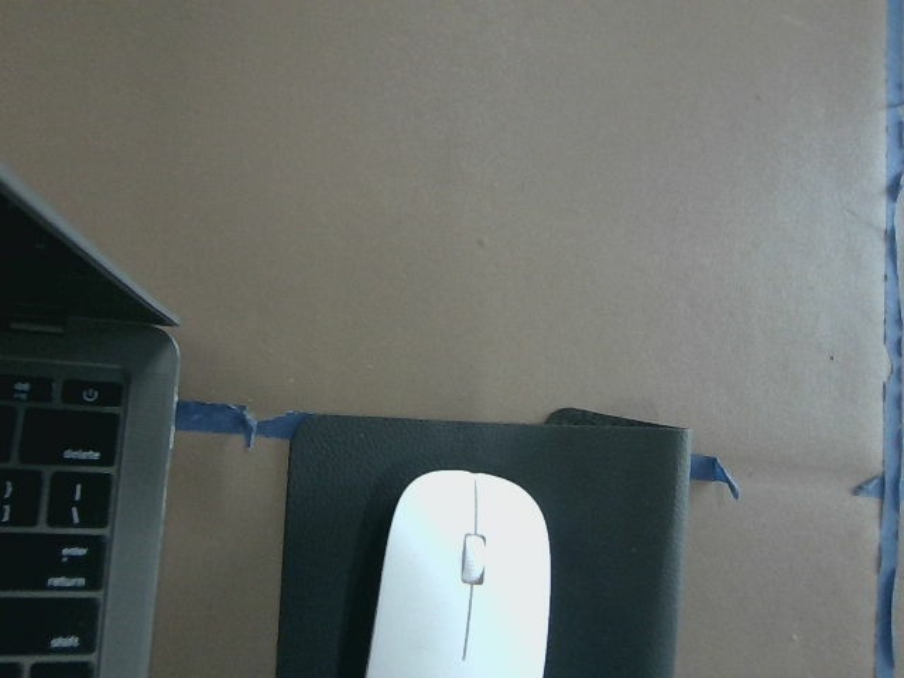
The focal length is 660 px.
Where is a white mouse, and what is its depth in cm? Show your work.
Position in the image: (462, 608)
Edge pixels: (382, 572), (549, 582)
Apparent size = √((549 - 382)² + (582 - 572)²) = 167 px
Real size ≈ 5.3 cm
Distance from the camera = focal length × real size / apparent size = 660 × 5.3 / 167 = 20.9 cm
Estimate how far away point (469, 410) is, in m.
0.241
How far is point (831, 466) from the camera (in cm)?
27.7
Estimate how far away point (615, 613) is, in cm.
23.2
